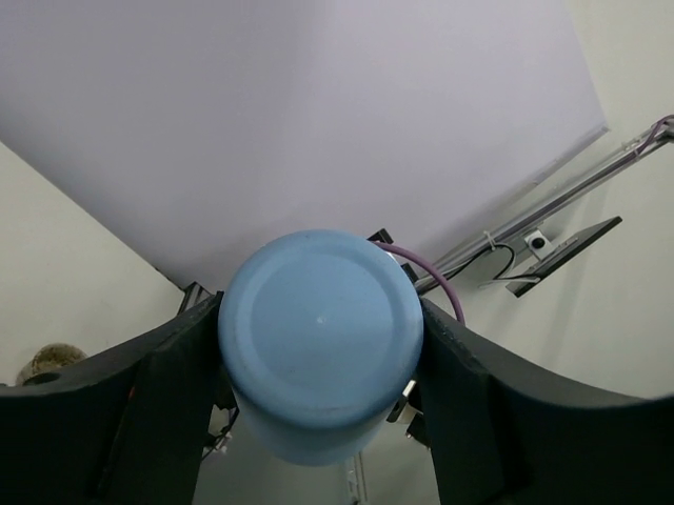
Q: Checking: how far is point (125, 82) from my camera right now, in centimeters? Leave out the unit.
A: 66.7
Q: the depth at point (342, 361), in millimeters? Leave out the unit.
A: 114
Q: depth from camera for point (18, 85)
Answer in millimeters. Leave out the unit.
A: 659
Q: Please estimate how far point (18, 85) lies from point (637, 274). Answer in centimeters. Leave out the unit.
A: 140.3
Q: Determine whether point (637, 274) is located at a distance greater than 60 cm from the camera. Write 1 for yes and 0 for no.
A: 1
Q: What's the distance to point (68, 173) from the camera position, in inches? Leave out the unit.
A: 28.8
